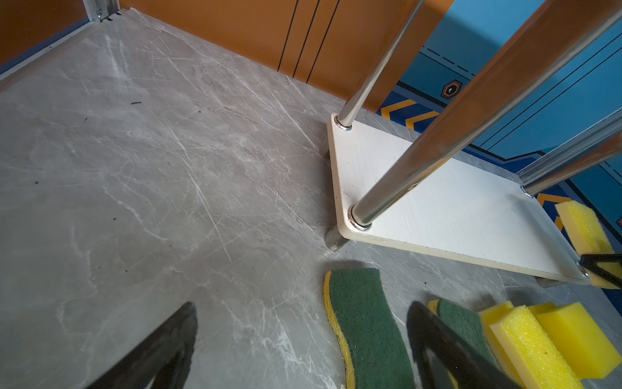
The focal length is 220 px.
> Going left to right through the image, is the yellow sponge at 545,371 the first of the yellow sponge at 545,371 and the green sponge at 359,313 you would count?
no
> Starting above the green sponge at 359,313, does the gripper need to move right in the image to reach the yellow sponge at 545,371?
yes
